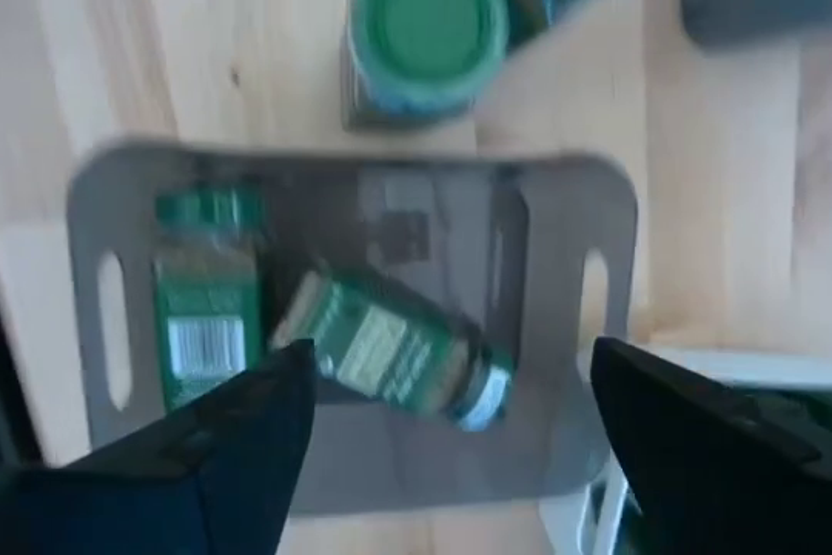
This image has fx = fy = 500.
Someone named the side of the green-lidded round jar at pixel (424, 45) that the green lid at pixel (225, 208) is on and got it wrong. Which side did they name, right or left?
Right
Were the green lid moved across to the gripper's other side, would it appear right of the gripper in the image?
Yes
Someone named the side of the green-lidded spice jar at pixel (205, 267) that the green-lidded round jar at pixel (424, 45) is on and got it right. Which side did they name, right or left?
Right
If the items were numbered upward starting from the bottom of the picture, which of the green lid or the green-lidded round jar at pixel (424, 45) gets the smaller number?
The green lid
